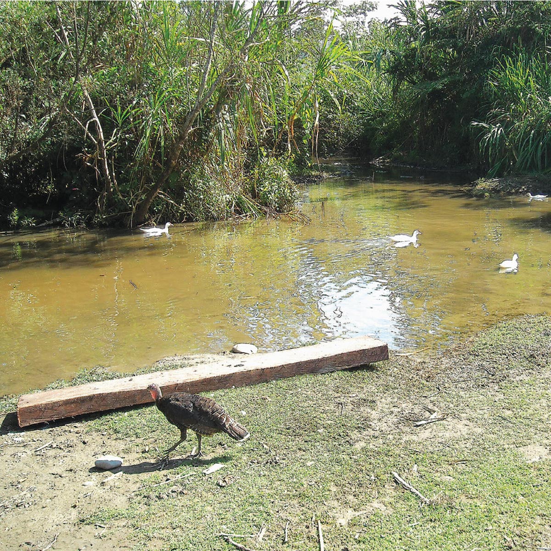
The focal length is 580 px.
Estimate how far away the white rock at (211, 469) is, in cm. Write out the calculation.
Endpoints: (203, 473), (222, 464)
True span ~ 12.0 cm
Span in the image = sqrt((222 - 203)**2 + (473 - 464)**2) = 21 px
Depth = focal length * true span / span in the image = 580 * 12.0 / 21 = 331.4 cm
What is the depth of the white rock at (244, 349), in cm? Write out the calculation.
Endpoints: (232, 348), (257, 349)
True span ~ 22.7 cm
Span in the image = sqrt((257 - 232)**2 + (349 - 348)**2) = 25 px
Depth = focal length * true span / span in the image = 580 * 22.7 / 25 = 526.6 cm
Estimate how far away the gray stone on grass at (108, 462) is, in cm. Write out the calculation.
Endpoints: (94, 464), (123, 461)
True span ~ 16.3 cm
Span in the image = sqrt((123 - 94)**2 + (464 - 461)**2) = 29 px
Depth = focal length * true span / span in the image = 580 * 16.3 / 29 = 326.0 cm
